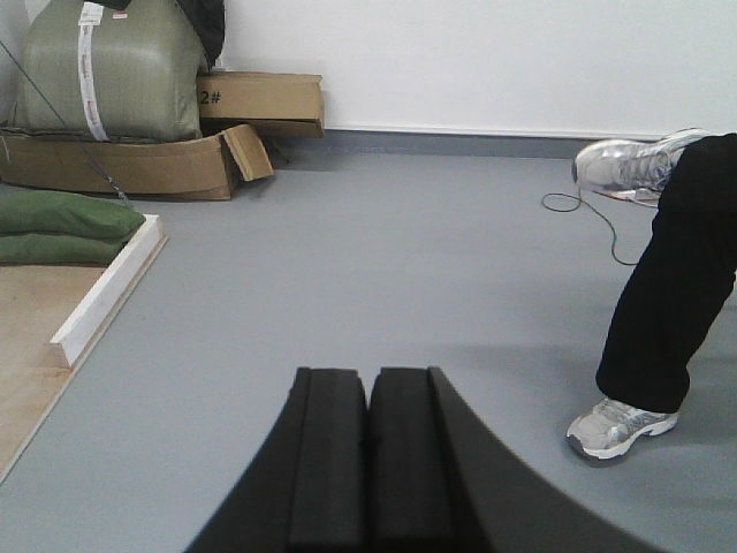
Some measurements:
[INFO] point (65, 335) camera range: 1.4 m
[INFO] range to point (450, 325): 1.6 m
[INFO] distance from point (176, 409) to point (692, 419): 1.2 m
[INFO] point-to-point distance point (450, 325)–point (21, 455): 1.0 m
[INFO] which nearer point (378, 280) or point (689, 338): point (689, 338)
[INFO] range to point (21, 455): 1.2 m
